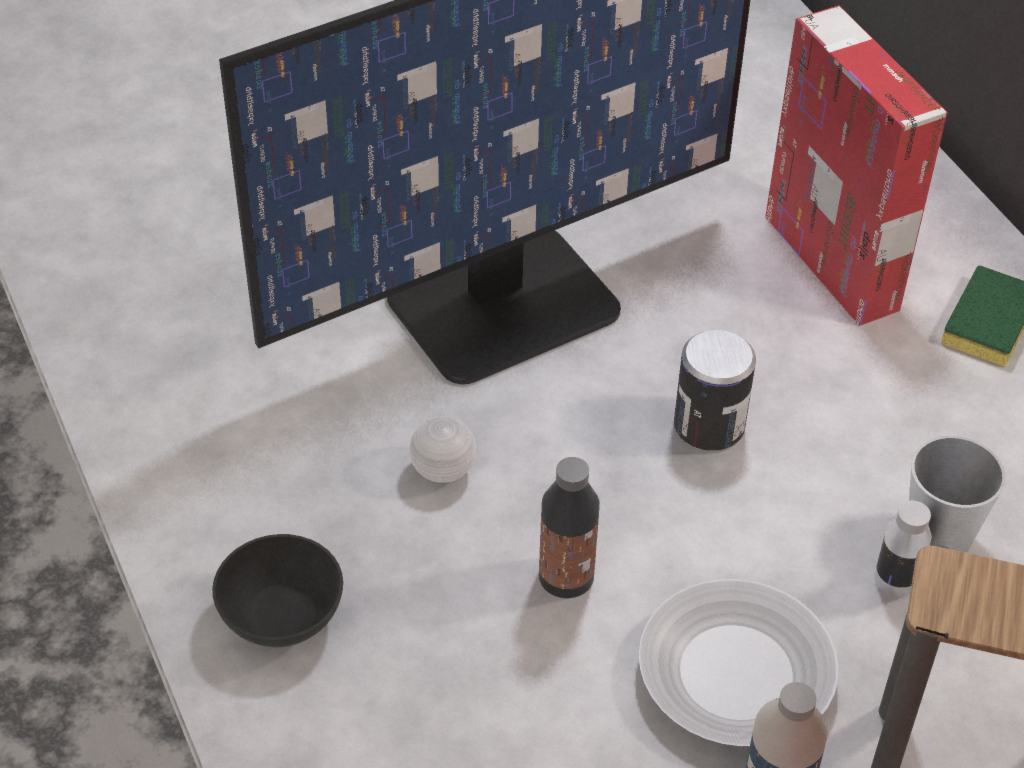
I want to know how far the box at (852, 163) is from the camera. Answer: 1.94 m
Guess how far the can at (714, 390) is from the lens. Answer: 1.84 m
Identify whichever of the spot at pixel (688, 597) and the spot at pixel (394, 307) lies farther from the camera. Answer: the spot at pixel (394, 307)
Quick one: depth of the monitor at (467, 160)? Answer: 1.86 m
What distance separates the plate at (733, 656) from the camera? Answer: 1.74 m
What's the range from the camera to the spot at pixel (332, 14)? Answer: 2.40 m
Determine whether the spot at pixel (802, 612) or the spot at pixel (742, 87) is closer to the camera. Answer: the spot at pixel (802, 612)
